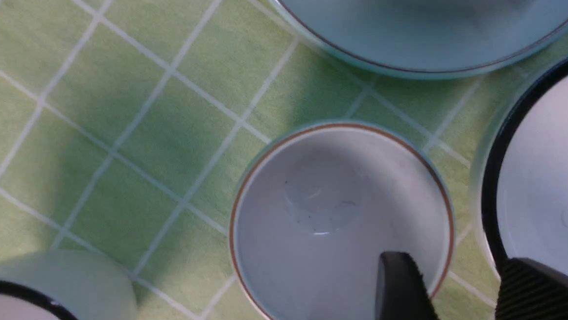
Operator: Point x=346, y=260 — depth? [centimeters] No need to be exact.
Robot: 19
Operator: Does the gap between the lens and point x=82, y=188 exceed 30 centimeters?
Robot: No
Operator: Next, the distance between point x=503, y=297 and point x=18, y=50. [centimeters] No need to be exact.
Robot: 22
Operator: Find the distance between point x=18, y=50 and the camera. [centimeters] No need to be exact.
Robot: 20
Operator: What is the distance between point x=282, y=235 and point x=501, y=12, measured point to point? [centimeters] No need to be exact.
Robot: 14
